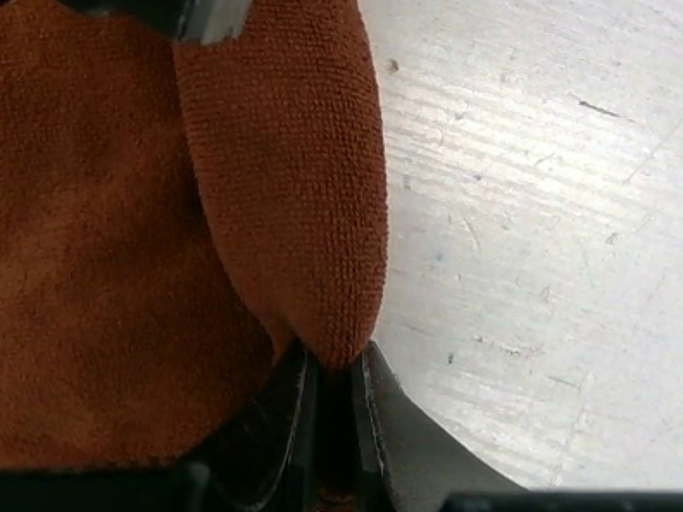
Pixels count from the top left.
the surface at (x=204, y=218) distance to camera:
6 inches
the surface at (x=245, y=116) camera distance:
5 inches
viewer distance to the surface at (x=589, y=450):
6 inches
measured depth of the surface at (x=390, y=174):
6 inches
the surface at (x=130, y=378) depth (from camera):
6 inches
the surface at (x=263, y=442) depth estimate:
3 inches
